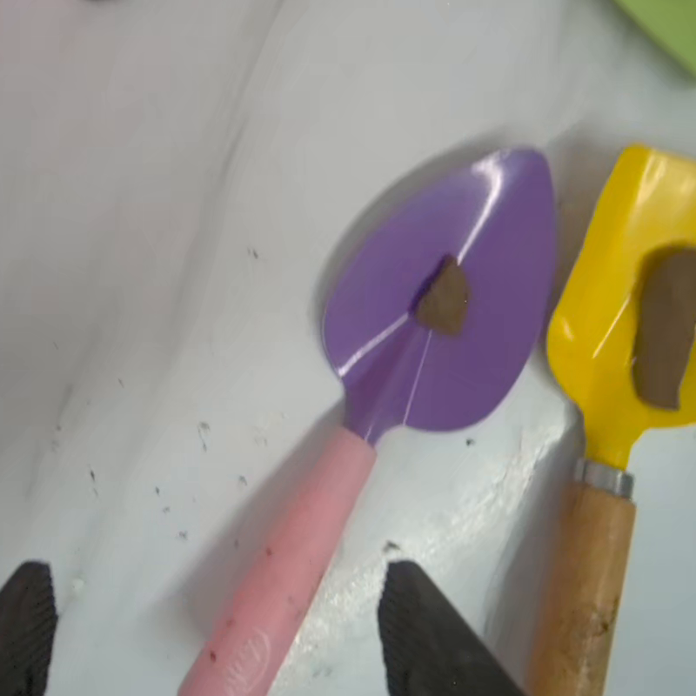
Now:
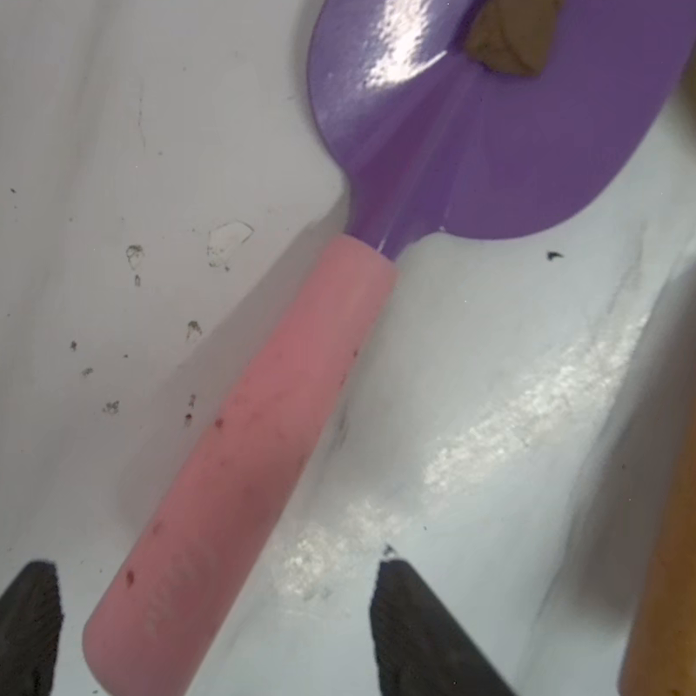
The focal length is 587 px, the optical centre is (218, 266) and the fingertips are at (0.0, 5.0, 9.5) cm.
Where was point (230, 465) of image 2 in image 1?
[277, 580]
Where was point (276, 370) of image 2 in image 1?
[305, 517]
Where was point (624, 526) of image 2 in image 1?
[518, 618]
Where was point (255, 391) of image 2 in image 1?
[292, 530]
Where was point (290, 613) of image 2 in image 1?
[303, 686]
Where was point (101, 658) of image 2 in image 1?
out of view
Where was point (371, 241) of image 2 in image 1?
[361, 432]
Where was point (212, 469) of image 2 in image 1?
[266, 583]
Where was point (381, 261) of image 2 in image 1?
[368, 447]
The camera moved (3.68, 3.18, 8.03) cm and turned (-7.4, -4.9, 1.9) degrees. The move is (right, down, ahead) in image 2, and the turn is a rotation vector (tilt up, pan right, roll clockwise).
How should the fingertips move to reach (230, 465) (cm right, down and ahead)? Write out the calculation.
Same point in image 1: (277, 580)
Lens distortion: small
With the camera's turn undone = (277, 580) rotated by (7.4, 4.9, -1.9) degrees = (332, 489)
Disparity in x = 332 - 230 = 102 px
Pixels from centre = 332 - 218 = 114 px
Depth = (focal length · move right - pixels from centre · move ahead) / disparity = (587 · 3.68 - 114 · 8.03) / 102 = (2160.16 - 915.42) / 102 = 1244.74 / 102 = 12.2 cm
Right of the camera ≈ 0.2 cm
Down from the camera ≈ 3.9 cm
Offset = (right, down, depth) - fingertips = (0.2, 3.9, 12.2) - (0.0, 5.0, 9.5) = (0.2, -1.1, 2.7) cm
Between the fingers? no
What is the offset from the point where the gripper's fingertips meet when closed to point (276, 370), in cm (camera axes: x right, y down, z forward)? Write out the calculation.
Same point in image 1: (305, 517)
Lens distortion: small
With the camera's turn undone = (305, 517) rotated by (7.4, 4.9, -1.9) degrees = (359, 431)
Disparity in x = 359 - 276 = 83 px
Pixels from centre = 359 - 218 = 141 px
Depth = (focal length · move right - pixels from centre · move ahead) / disparity = (587 · 3.68 - 141 · 8.03) / 83 = (2160.16 - 1132.23) / 83 = 1027.93 / 83 = 12.4 cm
Right of the camera ≈ 1.2 cm
Down from the camera ≈ 2.0 cm
Offset = (right, down, depth) - fingertips = (1.2, 2.0, 12.4) - (0.0, 5.0, 9.5) = (1.2, -3.0, 2.9) cm
Between the fingers? no
